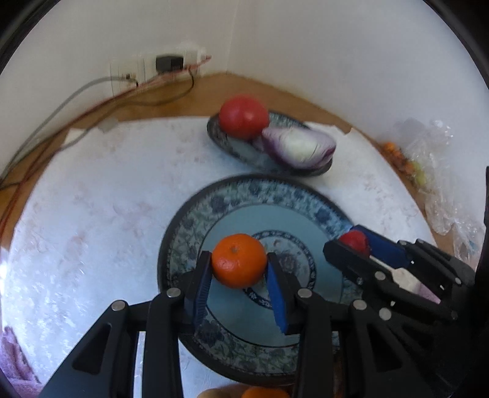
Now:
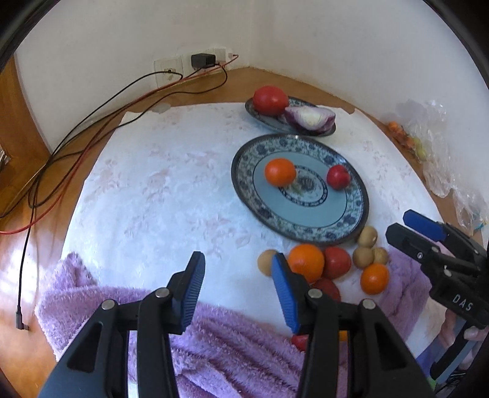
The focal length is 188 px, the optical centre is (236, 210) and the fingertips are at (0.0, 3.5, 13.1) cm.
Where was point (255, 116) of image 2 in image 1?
[220, 141]
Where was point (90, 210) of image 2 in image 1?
[16, 274]
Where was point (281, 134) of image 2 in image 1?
[252, 176]
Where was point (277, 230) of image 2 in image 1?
[225, 364]
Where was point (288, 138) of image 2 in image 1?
[264, 181]
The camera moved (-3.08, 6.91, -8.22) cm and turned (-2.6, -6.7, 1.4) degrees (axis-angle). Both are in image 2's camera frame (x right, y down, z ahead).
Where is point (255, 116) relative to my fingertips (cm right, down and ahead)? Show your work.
In image 1: (220, 141)
Lens distortion: too large to triangulate
Depth by eye ≈ 29.6 cm
Right of the camera ≈ 3.4 cm
Down from the camera ≈ -16.2 cm
From the fingertips = (right, down, depth) - fingertips = (3.4, -16.2, 29.6) - (0.0, 3.5, 13.1) = (3.4, -19.7, 16.5) cm
Is that point where the fingertips would close? no
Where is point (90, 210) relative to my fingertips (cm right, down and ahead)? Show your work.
In image 1: (16, 274)
Lens distortion: too large to triangulate
Depth by eye ≈ 18.5 cm
Right of the camera ≈ -18.5 cm
Down from the camera ≈ 0.0 cm
From the fingertips = (right, down, depth) - fingertips = (-18.5, 0.0, 18.5) - (0.0, 3.5, 13.1) = (-18.5, -3.5, 5.4) cm
Is that point where the fingertips would close? no
